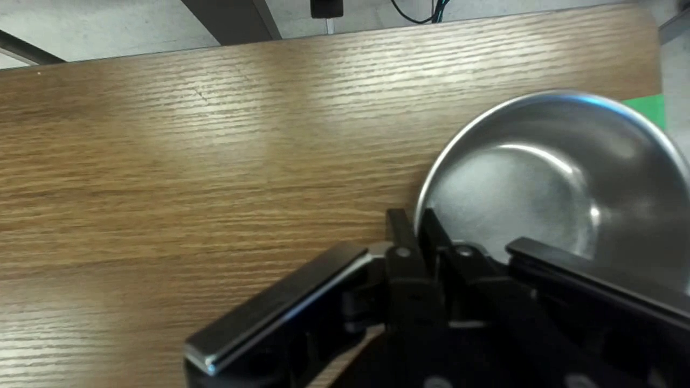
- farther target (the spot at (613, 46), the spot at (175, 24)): spot at (175, 24)
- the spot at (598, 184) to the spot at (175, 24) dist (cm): 92
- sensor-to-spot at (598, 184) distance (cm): 19
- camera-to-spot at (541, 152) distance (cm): 20
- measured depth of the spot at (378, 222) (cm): 22
